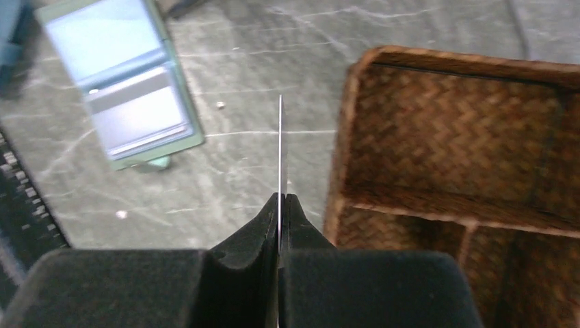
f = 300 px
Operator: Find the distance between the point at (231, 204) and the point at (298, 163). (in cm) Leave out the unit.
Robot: 8.1
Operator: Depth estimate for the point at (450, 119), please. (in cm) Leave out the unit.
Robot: 26.9
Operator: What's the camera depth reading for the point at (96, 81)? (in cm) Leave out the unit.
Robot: 27.9
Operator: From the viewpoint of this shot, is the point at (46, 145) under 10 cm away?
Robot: No.
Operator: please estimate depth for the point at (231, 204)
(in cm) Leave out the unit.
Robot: 30.2
